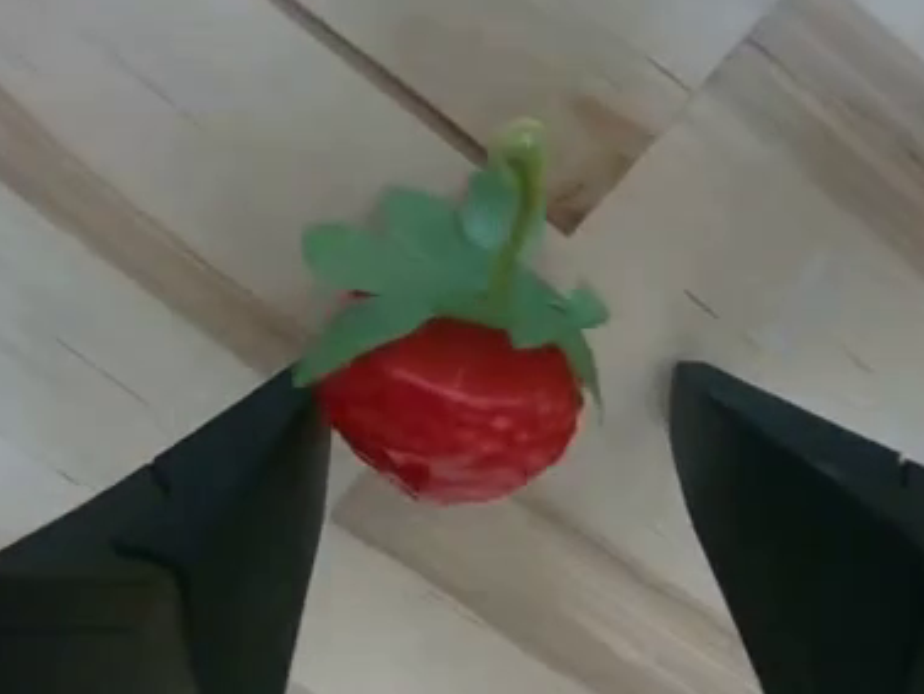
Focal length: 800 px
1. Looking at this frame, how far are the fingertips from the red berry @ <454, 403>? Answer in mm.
17 millimeters.
